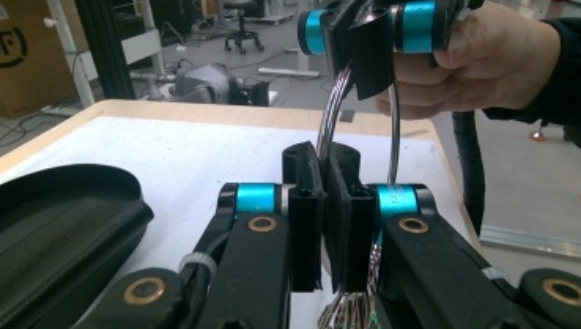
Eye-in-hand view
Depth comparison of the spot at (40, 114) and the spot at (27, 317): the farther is the spot at (40, 114).
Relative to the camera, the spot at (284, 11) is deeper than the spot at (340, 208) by 433.2 cm.
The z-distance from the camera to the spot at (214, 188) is 36.4 cm.
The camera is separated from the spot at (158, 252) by 28.6 cm.
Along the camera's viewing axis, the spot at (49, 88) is 213.6 cm out.
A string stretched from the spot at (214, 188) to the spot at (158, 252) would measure 9.7 cm.
